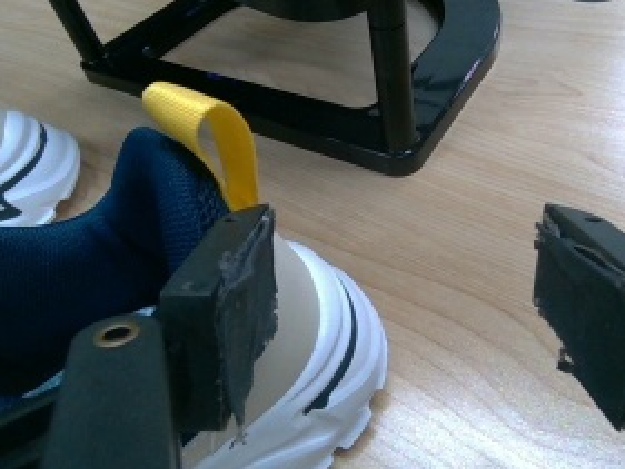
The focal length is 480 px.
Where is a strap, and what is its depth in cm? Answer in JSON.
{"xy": [179, 107], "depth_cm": 9.9}
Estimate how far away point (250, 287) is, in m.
0.08
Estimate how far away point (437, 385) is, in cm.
17.0
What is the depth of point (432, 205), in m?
0.23
